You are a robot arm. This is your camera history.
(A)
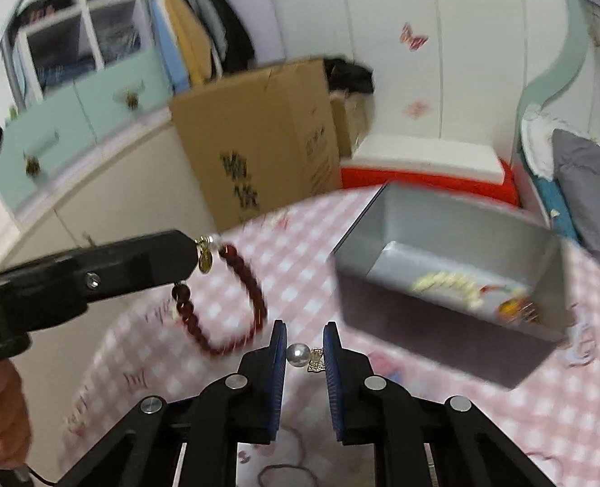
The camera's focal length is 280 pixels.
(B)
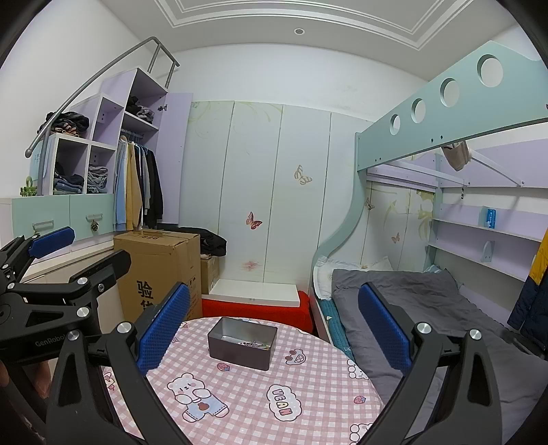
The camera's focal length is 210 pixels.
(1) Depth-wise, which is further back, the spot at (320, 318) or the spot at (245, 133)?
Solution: spot at (245, 133)
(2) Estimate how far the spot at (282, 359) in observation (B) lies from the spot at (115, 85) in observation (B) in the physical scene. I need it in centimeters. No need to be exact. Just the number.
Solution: 174
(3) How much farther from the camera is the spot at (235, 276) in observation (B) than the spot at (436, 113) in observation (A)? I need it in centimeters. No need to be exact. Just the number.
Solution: 59
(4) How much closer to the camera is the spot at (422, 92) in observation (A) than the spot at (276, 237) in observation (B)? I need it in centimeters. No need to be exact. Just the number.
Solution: 58
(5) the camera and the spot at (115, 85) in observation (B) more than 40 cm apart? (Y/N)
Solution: Y
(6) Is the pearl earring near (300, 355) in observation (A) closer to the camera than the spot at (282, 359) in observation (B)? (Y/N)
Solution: Y
